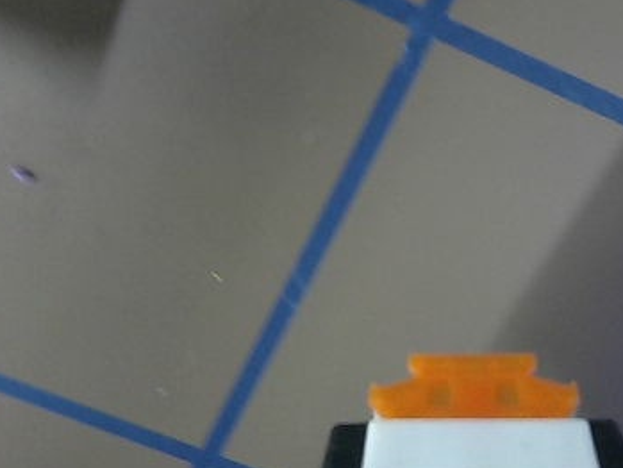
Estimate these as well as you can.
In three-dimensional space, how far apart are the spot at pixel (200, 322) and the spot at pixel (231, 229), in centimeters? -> It's about 5.1 cm.
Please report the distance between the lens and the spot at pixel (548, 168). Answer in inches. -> Depth: 13.6 in.
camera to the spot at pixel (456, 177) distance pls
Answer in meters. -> Estimated at 0.352 m.
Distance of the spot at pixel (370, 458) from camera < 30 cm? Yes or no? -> Yes.
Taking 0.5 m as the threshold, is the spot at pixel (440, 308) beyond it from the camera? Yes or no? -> No.
